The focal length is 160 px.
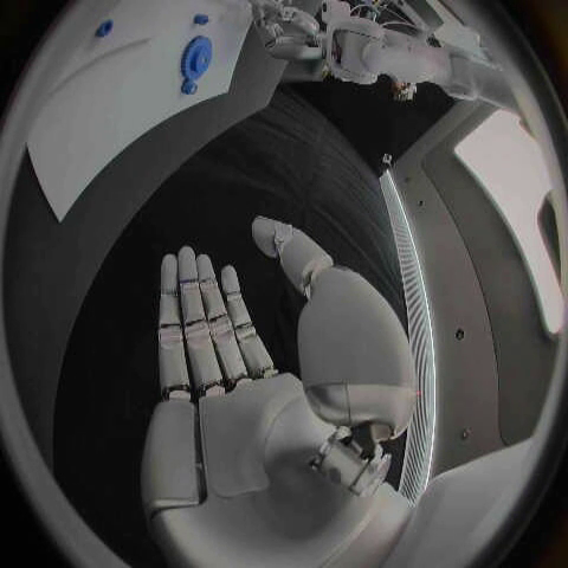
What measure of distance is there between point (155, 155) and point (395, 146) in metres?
3.024

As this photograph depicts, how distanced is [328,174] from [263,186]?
778mm

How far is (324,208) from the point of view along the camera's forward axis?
45.59 inches

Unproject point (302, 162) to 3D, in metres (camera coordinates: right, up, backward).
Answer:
(0.197, 0.833, -1.212)

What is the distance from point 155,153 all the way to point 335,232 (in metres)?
1.148

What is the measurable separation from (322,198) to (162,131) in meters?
1.198

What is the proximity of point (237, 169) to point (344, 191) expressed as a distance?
106.3 centimetres

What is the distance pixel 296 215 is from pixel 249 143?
0.587m

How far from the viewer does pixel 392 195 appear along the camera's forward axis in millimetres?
1946

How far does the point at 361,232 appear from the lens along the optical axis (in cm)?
132.8

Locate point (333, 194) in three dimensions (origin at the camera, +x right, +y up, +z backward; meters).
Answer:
(0.472, 0.629, -1.274)

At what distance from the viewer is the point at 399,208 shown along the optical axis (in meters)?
1.844

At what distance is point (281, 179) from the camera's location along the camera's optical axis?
1.030 m

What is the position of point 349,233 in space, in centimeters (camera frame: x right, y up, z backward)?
(58.3, 33.4, -122.5)

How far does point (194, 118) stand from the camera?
0.767ft

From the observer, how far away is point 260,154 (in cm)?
101.8

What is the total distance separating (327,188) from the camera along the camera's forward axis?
4.135ft

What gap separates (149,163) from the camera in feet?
0.620
